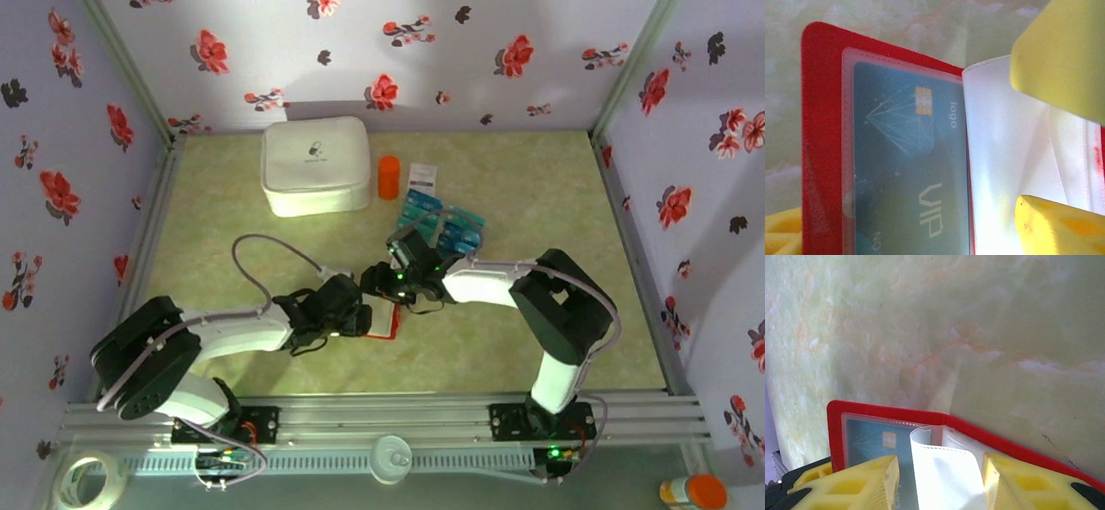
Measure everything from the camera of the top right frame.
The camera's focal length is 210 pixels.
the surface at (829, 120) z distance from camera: 0.061 m
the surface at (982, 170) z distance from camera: 0.099 m
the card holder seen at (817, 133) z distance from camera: 0.059 m
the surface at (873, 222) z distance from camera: 0.066 m
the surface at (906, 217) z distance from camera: 0.074 m
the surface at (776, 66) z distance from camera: 0.093 m
